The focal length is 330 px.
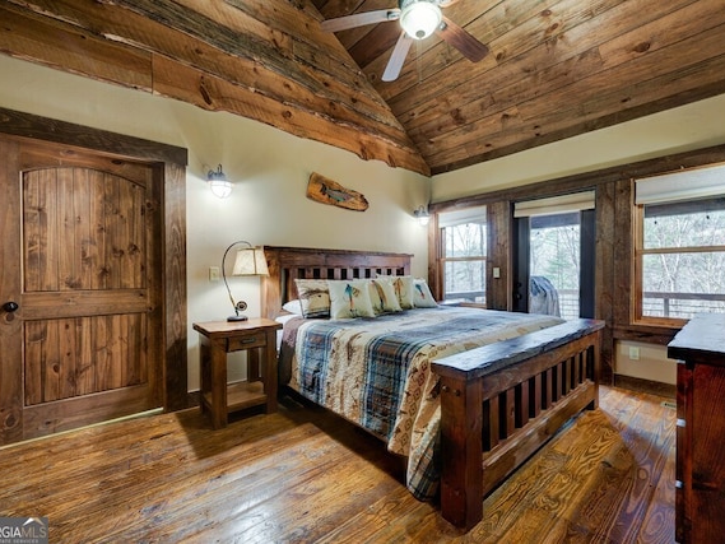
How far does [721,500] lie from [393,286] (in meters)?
2.52

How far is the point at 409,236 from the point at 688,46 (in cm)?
307

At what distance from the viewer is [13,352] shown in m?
2.20

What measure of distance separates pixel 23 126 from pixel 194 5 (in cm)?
162

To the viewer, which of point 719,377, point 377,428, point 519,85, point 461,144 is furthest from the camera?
point 461,144

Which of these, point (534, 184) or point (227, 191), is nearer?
point (227, 191)

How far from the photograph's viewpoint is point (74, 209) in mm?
2403

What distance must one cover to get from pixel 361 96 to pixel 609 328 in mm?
3716

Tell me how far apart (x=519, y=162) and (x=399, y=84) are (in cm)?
169

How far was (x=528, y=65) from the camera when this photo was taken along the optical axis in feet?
9.90

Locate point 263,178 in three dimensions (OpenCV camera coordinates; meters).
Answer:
(-0.95, -0.89, 3.17)

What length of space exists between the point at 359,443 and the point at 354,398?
0.36m

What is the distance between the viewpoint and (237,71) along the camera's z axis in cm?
300

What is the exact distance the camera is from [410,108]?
4.08 metres

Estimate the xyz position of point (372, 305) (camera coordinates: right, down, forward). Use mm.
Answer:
(103, 311, 3055)

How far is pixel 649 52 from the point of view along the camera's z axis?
2.56 m

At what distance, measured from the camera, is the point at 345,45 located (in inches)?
147

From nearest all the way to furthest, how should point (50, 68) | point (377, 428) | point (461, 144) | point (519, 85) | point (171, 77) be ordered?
point (377, 428), point (50, 68), point (171, 77), point (519, 85), point (461, 144)

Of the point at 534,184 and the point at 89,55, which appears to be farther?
the point at 534,184

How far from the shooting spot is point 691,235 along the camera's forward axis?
9.12 feet

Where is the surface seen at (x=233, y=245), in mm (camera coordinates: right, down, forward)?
(-1152, -241, 2984)

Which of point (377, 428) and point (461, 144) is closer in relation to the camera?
point (377, 428)

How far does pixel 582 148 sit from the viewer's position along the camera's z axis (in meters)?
3.29
